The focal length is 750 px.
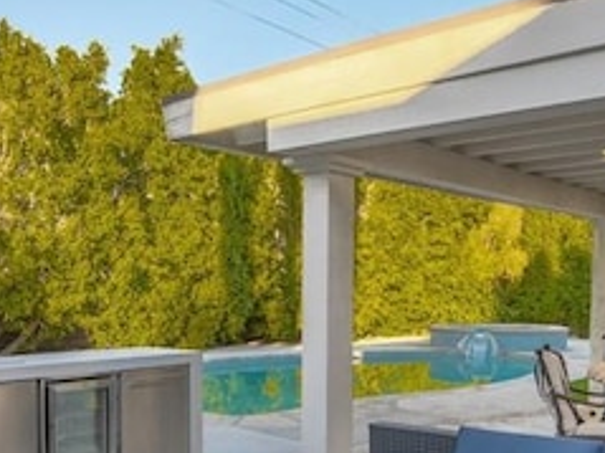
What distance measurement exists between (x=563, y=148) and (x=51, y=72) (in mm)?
8216

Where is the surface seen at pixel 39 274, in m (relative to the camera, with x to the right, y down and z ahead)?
(-4.00, 0.78, 11.42)

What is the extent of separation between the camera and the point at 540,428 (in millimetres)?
7784

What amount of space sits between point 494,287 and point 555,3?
15.4 m

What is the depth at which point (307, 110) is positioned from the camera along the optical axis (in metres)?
5.21

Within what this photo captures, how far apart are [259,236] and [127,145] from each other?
430 cm

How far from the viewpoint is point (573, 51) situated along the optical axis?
3876 mm

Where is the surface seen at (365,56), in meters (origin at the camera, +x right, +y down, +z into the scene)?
(0.40, -1.05, 4.89)

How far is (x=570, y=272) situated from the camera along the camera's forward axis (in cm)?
1921

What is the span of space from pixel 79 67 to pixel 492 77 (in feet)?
29.6

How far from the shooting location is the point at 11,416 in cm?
479

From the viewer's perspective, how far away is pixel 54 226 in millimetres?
11537

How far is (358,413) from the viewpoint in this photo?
886 centimetres

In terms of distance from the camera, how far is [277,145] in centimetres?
540

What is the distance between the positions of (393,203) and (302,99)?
11793mm

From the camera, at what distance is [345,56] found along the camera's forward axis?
4992 mm

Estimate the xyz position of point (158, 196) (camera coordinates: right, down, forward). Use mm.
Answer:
(-2442, -458, 12874)

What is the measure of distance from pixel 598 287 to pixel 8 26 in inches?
361
